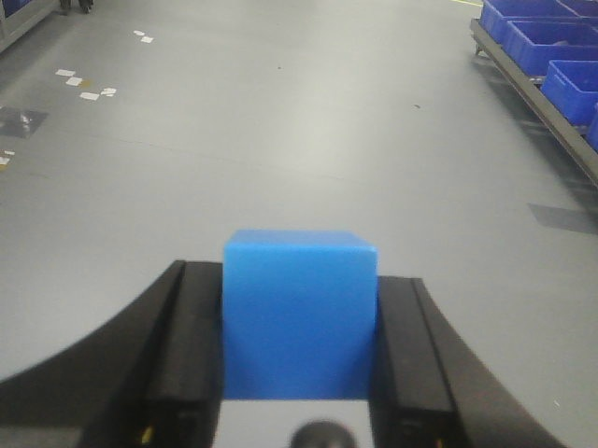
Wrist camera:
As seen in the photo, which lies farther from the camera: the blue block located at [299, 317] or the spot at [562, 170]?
spot at [562, 170]
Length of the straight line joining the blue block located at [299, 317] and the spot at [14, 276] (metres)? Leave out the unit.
1.28
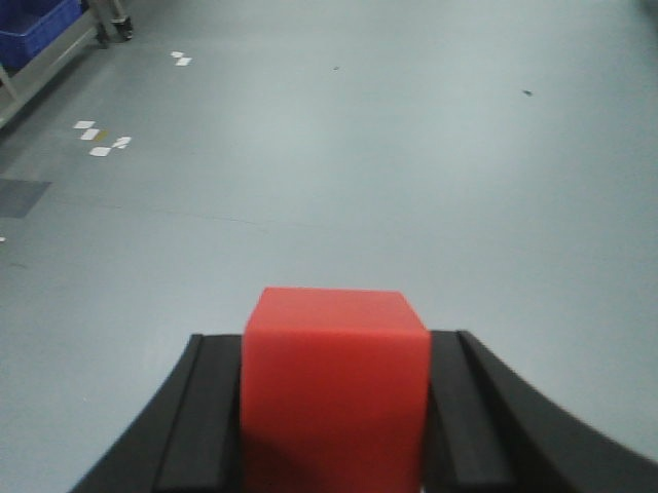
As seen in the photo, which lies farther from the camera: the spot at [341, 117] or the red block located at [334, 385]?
spot at [341, 117]
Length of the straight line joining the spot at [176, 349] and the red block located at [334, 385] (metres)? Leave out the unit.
1.19
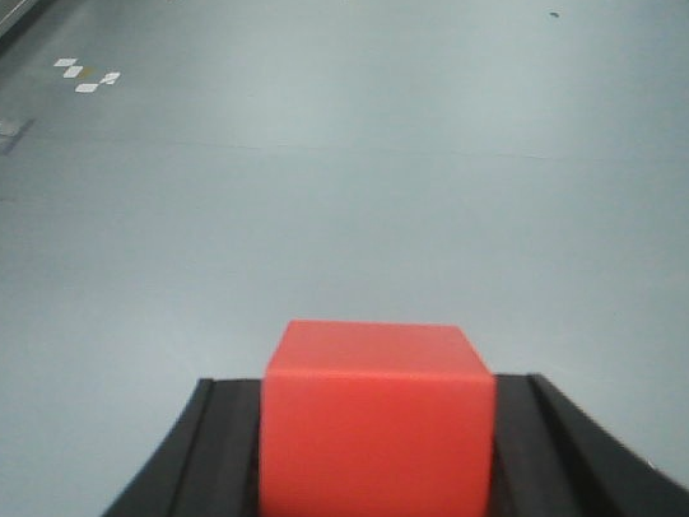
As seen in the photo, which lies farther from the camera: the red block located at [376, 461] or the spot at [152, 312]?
spot at [152, 312]
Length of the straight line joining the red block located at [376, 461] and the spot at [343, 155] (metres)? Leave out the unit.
1.57
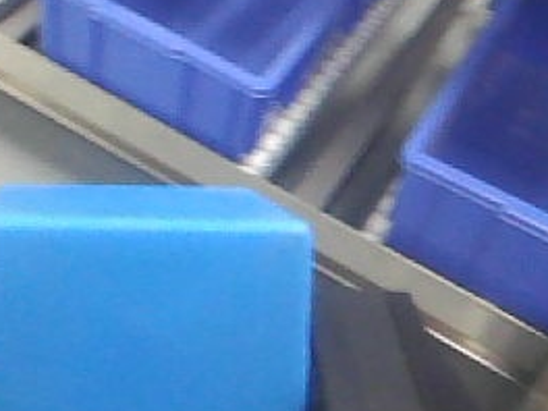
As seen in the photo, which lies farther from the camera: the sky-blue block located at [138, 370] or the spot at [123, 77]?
spot at [123, 77]
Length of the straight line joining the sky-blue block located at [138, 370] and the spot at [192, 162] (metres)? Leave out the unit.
1.20
